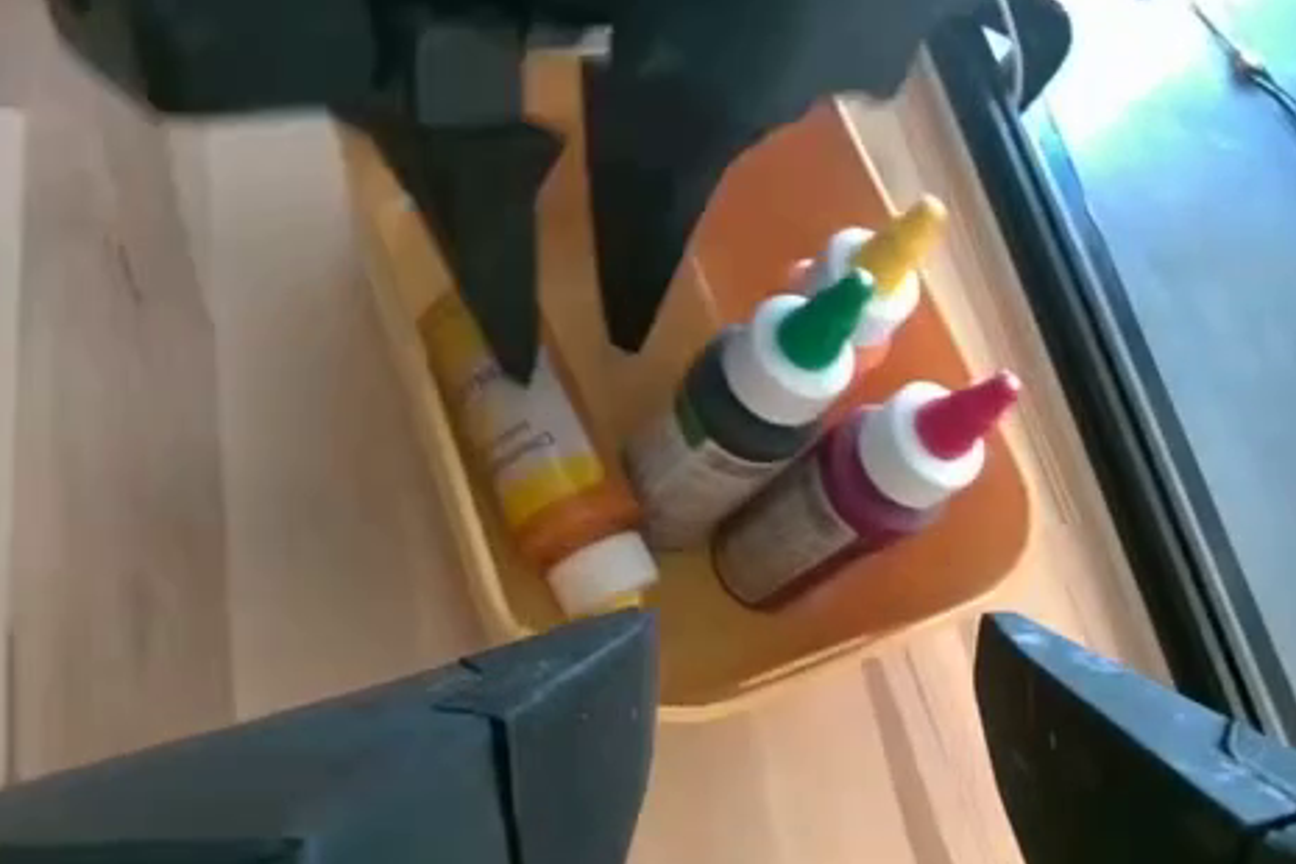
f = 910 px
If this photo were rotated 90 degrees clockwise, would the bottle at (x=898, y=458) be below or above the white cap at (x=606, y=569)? below
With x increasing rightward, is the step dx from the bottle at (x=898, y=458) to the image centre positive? no
